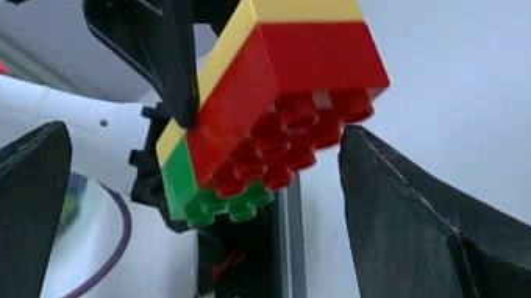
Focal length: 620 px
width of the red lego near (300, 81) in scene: 0.03 m.
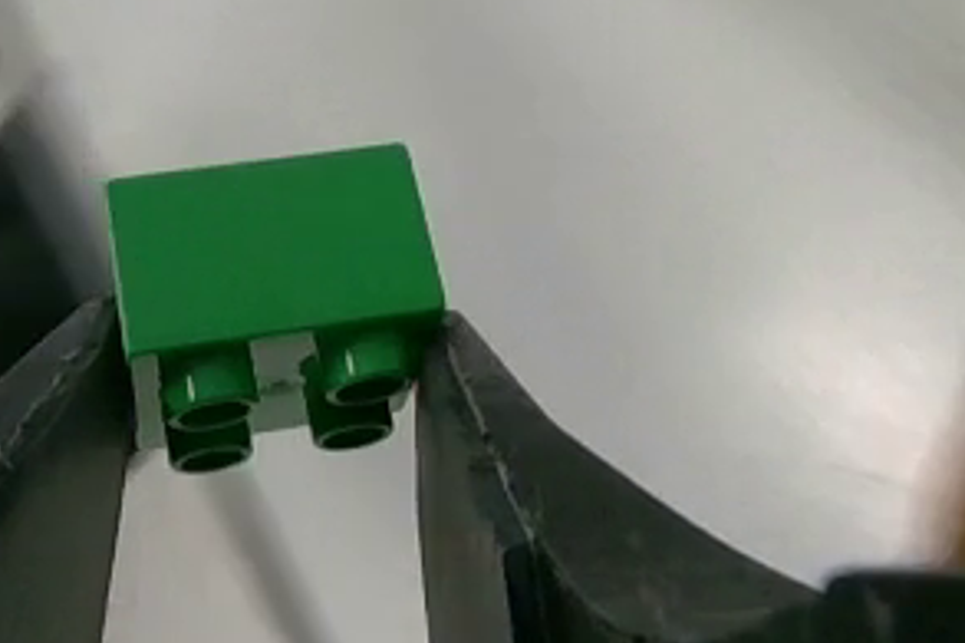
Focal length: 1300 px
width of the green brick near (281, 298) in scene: 0.03 m.
